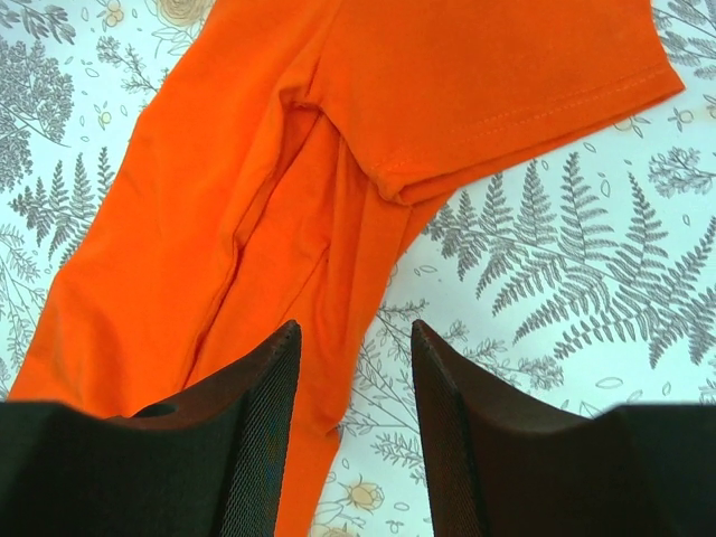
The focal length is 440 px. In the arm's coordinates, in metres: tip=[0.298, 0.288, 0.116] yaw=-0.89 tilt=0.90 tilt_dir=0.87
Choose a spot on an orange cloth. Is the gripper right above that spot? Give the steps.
Orange cloth: at (317, 125)
Spot straight below the gripper: (399, 308)
Offset right in the image ≈ -0.040 m
Offset up in the image ≈ 0.098 m
Image right, in the arm's axes = (cos(yaw), sin(yaw)) = (cos(-0.89), sin(-0.89)) = (0.629, -0.777)
Image up, in the arm's axes = (-sin(yaw), cos(yaw)) = (0.777, 0.629)
Move = offset right × image right + offset up × image up = -0.040 × (0.629, -0.777) + 0.098 × (0.777, 0.629) = (0.051, 0.093) m
Goal = tip + move = (0.298, 0.288) + (0.051, 0.093) = (0.349, 0.381) m
Distance to move = √(0.051² + 0.093²) = 0.106 m
Lined up (within 0.02 m)? 0.106 ≥ 0.02, so no
